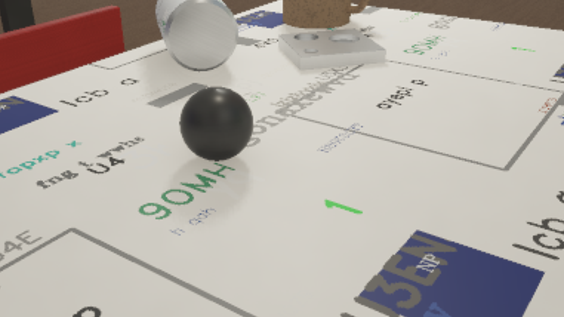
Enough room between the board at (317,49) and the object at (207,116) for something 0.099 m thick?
yes
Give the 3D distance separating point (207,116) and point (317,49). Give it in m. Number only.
0.258
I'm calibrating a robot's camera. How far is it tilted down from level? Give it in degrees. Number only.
27
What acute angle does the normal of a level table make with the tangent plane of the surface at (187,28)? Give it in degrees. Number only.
0
